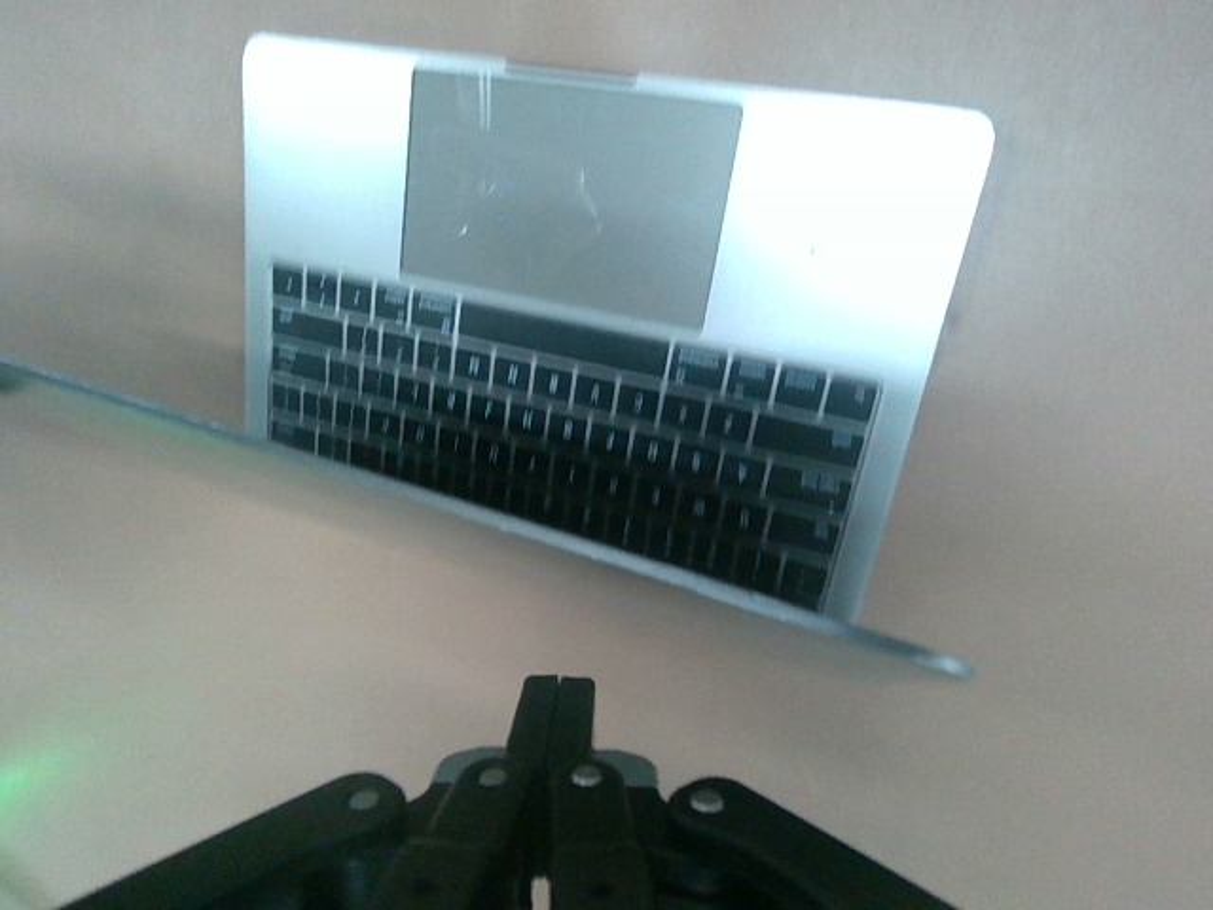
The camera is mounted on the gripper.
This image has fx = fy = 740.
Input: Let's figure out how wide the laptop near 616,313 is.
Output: 18.7cm
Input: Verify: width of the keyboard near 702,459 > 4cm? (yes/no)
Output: yes
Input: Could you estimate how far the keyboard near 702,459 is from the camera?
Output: 29.1cm
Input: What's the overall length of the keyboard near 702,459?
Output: 26.9cm
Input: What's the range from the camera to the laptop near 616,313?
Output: 28.6cm
